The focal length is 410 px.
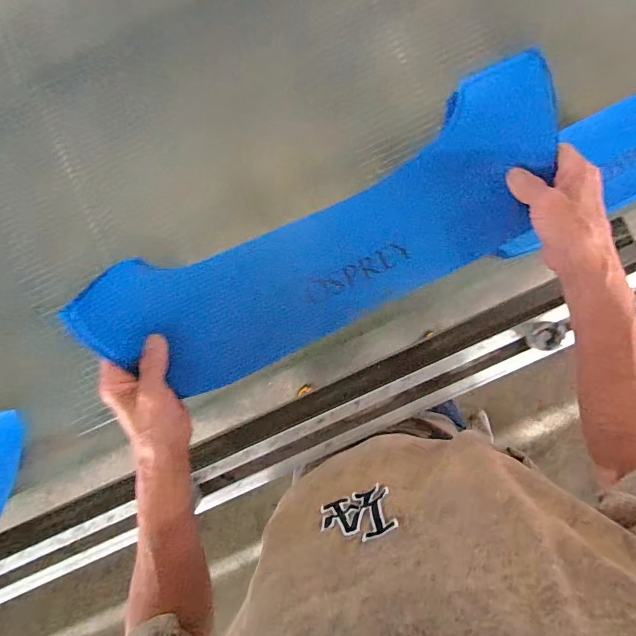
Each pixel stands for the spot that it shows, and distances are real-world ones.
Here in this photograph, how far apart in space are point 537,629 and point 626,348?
246mm

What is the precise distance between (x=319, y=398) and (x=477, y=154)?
0.353m

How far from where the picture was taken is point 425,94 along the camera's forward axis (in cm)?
56.2

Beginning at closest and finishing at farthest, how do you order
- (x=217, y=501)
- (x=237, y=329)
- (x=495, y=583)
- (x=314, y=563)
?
1. (x=495, y=583)
2. (x=314, y=563)
3. (x=237, y=329)
4. (x=217, y=501)

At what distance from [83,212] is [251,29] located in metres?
0.333

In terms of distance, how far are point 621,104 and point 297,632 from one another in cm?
67.4

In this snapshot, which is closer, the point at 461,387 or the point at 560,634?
the point at 560,634

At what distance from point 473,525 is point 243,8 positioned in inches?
24.79

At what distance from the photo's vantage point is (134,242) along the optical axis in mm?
577

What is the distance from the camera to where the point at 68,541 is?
523 millimetres

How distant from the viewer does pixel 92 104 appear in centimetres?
56.1

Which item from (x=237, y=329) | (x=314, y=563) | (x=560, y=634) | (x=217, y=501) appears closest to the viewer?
(x=560, y=634)

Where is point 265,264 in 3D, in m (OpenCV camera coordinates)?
(-0.055, -0.056, 0.430)

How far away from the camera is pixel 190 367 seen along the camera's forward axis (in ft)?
1.310

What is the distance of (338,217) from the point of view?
441 mm

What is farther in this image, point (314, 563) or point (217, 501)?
point (217, 501)

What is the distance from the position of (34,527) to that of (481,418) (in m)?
0.648

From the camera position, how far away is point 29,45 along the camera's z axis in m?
0.573

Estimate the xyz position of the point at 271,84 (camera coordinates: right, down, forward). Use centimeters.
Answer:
(-6.2, -31.1, 54.5)

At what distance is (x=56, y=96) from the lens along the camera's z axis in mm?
570

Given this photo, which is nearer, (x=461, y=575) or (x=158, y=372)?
(x=461, y=575)

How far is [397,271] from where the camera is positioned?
17.46 inches

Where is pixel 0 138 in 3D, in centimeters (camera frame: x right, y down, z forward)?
(-45.3, -25.6, 58.5)
